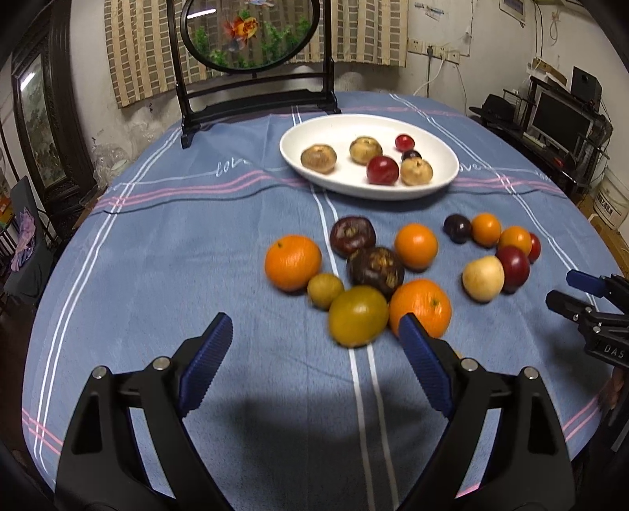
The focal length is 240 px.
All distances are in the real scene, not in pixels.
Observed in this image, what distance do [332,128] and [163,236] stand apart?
1.051ft

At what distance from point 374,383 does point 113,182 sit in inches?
19.47

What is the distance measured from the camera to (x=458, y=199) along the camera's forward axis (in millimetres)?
270

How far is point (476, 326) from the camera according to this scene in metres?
0.157

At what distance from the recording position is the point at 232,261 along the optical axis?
21.3 centimetres

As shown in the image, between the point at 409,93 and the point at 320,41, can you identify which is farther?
the point at 409,93

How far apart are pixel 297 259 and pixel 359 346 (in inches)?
3.01

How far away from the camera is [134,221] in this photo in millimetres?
258

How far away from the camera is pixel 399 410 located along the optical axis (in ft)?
0.406

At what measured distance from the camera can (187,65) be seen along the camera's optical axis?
719 millimetres

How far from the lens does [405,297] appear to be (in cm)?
14.6

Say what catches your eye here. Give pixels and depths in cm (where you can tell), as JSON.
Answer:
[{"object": "monitor", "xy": [558, 117]}, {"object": "white oval plate", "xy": [298, 135], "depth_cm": 35.0}, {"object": "greenish fruit", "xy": [357, 315], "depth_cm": 14.2}, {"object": "pale yellow fruit", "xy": [482, 277], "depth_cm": 16.0}]

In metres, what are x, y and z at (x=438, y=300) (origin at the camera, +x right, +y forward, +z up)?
(0.080, 0.140, -0.033)

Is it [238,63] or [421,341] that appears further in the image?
[238,63]

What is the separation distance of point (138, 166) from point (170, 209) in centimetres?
21.4

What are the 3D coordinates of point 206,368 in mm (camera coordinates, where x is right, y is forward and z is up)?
(-42, 79, -46)

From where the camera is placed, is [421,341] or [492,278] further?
[492,278]

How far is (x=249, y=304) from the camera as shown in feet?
0.603
